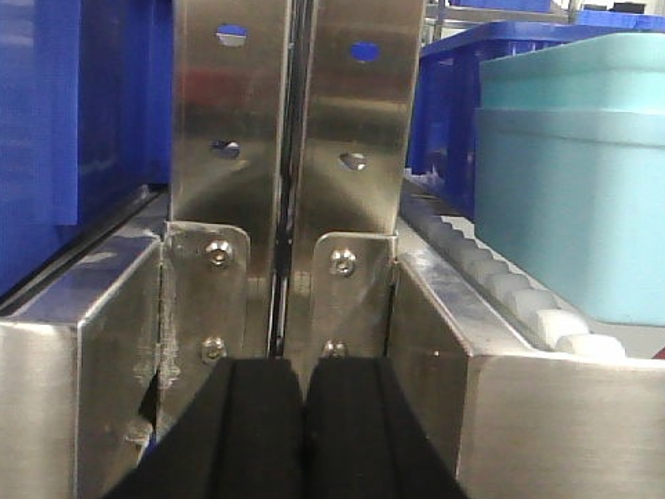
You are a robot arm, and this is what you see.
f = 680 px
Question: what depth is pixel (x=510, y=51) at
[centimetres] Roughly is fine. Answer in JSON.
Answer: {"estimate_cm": 53}

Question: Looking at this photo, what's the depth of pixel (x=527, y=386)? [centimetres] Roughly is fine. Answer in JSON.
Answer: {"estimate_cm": 21}

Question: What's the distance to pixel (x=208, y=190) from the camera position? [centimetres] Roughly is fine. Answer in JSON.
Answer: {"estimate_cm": 31}

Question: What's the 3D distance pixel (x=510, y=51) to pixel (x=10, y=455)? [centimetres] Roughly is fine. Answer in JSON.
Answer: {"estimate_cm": 46}

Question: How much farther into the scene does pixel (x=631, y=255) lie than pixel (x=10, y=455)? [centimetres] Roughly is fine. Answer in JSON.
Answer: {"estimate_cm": 13}

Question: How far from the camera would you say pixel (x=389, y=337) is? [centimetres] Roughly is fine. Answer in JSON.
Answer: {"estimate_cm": 33}

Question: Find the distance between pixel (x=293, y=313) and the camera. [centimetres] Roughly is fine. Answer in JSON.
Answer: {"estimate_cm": 32}

